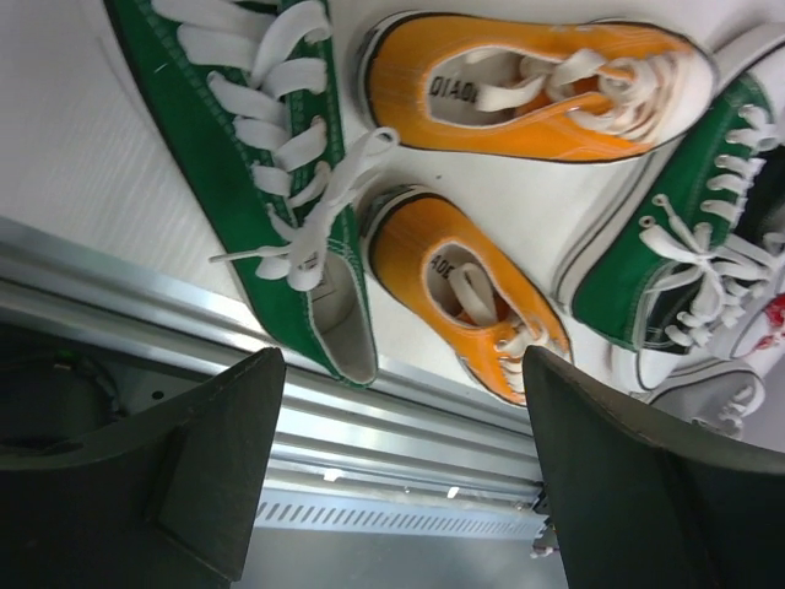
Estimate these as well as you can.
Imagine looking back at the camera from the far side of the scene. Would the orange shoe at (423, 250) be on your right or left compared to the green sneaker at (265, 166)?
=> left
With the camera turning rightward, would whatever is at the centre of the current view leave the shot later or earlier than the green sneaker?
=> later
